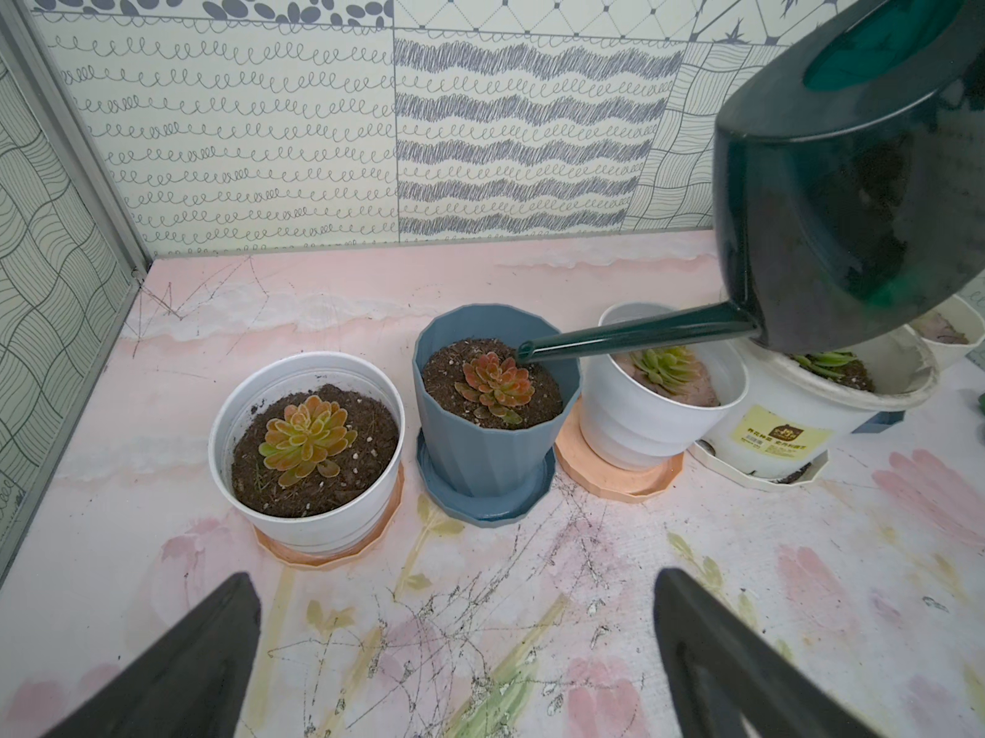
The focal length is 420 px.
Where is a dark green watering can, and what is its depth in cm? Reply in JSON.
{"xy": [870, 173], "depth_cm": 17.5}
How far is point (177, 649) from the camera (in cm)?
7.1
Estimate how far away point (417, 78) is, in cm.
54.6
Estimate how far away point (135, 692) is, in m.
0.063
